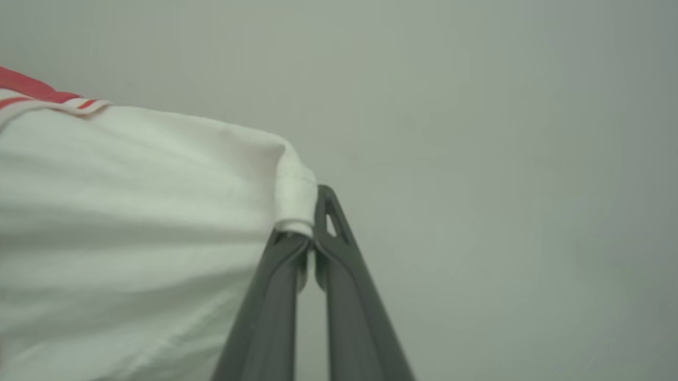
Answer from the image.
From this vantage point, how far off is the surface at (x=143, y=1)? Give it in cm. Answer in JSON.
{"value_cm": 31.8}

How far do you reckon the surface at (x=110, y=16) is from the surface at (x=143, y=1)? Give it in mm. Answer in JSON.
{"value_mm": 42}

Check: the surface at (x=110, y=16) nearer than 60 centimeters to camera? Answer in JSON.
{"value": true}

